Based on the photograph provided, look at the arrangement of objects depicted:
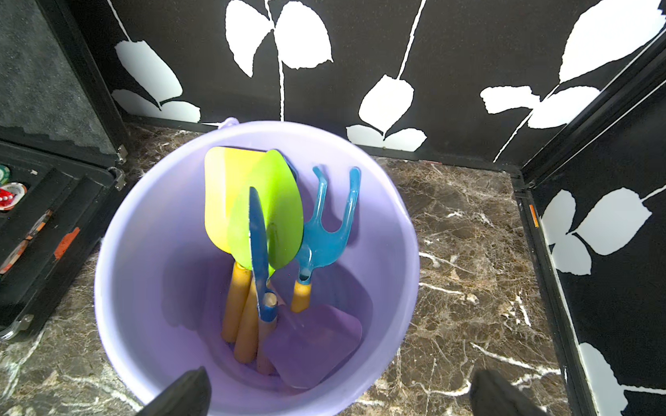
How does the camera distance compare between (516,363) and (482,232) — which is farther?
(482,232)

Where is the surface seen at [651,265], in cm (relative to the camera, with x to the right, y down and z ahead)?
(39.3, 6.7, 32.1)

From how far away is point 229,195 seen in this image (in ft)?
0.742

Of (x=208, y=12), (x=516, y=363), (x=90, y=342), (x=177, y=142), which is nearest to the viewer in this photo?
(x=90, y=342)

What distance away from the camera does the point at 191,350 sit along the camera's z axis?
209 millimetres

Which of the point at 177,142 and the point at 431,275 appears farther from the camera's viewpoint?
the point at 177,142

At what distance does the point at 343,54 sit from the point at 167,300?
34.2cm

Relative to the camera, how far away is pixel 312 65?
15.58 inches

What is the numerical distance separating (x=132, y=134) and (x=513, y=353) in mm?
627

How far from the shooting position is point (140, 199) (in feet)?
0.626

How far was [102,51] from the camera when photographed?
0.402 meters

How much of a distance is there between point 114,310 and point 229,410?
0.087 m

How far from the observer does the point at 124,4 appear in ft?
1.151

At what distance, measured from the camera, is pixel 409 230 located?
0.653 ft

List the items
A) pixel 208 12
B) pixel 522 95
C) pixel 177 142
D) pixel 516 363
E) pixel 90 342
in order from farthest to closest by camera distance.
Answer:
pixel 177 142 > pixel 522 95 > pixel 208 12 > pixel 516 363 > pixel 90 342

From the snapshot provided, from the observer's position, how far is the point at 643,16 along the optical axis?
31.4 cm

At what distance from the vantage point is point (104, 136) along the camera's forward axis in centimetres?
34.7

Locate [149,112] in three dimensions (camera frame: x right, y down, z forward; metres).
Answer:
(-0.317, -0.153, 0.482)

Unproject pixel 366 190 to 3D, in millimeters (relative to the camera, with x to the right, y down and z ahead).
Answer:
(30, -14, 236)

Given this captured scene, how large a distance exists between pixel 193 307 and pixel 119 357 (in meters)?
0.109

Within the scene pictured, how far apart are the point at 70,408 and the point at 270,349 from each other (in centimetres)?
23.4

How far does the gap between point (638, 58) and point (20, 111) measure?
2.557 ft

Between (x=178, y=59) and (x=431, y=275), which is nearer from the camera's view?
(x=431, y=275)
